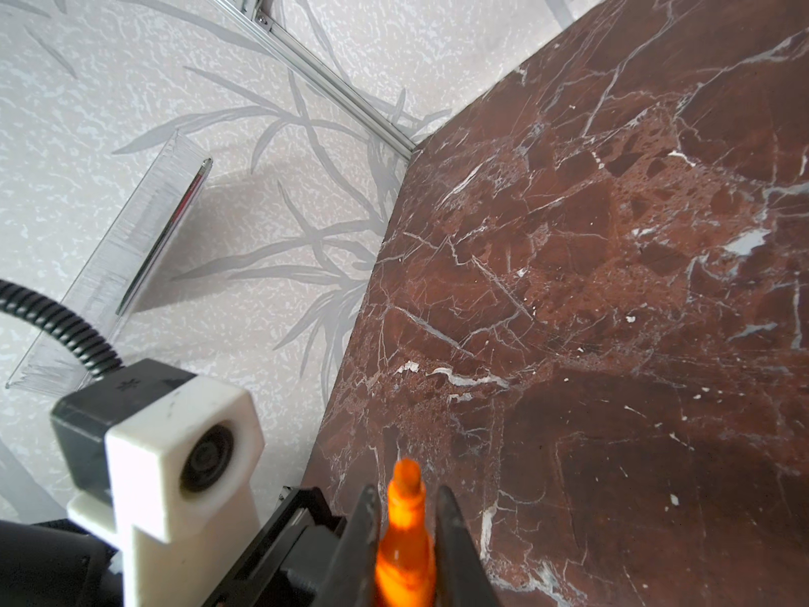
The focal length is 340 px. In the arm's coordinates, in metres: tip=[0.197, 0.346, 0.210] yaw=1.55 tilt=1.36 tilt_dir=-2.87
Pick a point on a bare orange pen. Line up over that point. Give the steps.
Bare orange pen: pixel (405, 574)
Where the gripper would land: (694, 565)
Error right in the image ≈ 0.021 m (measured parallel to the ground, though from here the point appears left of the landing spot)
Error up in the image ≈ -0.018 m
Image right, in the arm's axes = (cos(yaw), sin(yaw)) = (cos(1.55), sin(1.55)) = (0.021, 1.000)
Image up, in the arm's axes = (-sin(yaw), cos(yaw)) = (-1.000, 0.021)
Move = error right × image right + error up × image up = 0.021 × (0.021, 1.000) + (-0.018) × (-1.000, 0.021) = (0.018, 0.021) m
New position = tip + move = (0.197, 0.346) + (0.018, 0.021) = (0.215, 0.367) m
Distance to move = √(0.018² + 0.021²) = 0.028 m
Already lined up (within 0.02 m)? 0.028 ≥ 0.02, so no
